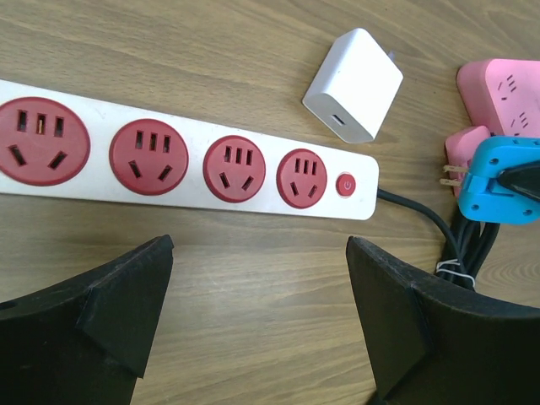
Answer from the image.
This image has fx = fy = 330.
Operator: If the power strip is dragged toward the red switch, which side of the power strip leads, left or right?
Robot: Right
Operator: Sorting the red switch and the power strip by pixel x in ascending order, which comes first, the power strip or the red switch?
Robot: The power strip
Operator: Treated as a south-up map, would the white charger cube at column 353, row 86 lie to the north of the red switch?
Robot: No
